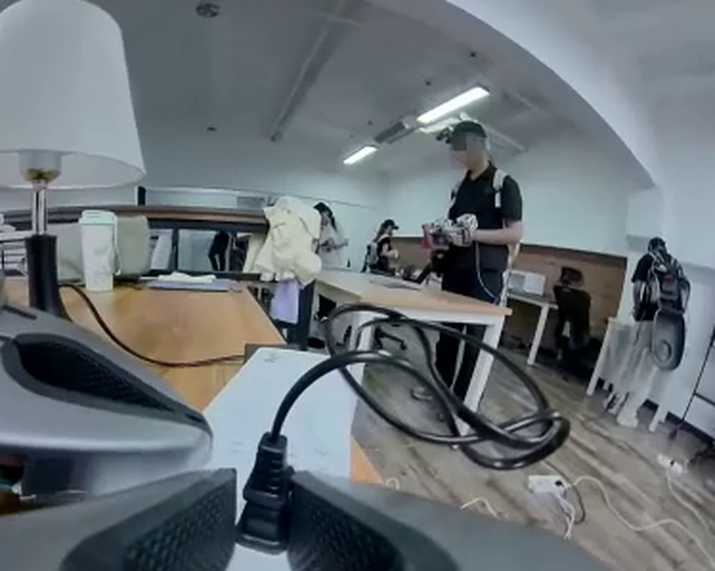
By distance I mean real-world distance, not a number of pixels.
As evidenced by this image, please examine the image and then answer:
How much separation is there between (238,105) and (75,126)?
485.5 centimetres

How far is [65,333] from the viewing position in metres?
0.07

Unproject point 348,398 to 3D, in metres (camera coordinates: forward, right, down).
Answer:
(0.199, -0.003, 0.079)

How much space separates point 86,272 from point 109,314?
24.6 centimetres

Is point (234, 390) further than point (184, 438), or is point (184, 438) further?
point (234, 390)

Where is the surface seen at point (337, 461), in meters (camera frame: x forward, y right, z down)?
(0.136, -0.006, 0.091)

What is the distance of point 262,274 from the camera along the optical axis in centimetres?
96.8

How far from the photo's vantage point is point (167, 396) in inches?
3.64

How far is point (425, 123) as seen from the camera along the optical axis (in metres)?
3.86

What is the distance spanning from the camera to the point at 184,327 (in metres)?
0.36

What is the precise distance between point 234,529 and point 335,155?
20.311 feet

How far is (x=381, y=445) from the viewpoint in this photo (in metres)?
1.33

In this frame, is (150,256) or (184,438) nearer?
(184,438)

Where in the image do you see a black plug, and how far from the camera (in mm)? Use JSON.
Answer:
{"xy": [266, 501], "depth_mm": 84}

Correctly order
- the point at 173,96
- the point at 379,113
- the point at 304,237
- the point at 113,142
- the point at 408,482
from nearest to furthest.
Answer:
the point at 113,142, the point at 304,237, the point at 408,482, the point at 173,96, the point at 379,113

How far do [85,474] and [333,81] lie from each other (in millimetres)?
4526

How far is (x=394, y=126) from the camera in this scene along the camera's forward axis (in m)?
4.21

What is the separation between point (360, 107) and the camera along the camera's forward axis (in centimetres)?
432.2
